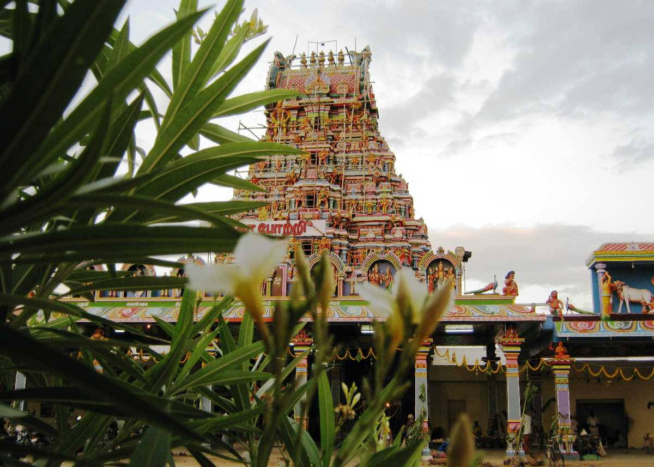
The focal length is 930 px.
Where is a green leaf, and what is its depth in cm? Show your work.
Position in the image: (114, 86)
Endpoints: (36, 158), (205, 10)
Span in the image = √((205 - 36)² + (158 - 10)²) = 225 px
Real span ≈ 10.6 cm
Distance = focal length · real span / span in the image = 930 · 10.6 / 225 = 43.8 cm
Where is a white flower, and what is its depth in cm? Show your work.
Position in the image: (241, 271)
Endpoints: (192, 288), (285, 249)
Span in the image = √((285 - 192)² + (288 - 249)²) = 101 px
Real span ≈ 4.7 cm
Distance = focal length · real span / span in the image = 930 · 4.7 / 101 = 43.3 cm
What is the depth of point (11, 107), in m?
0.43
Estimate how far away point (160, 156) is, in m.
0.45
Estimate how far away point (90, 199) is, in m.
0.43
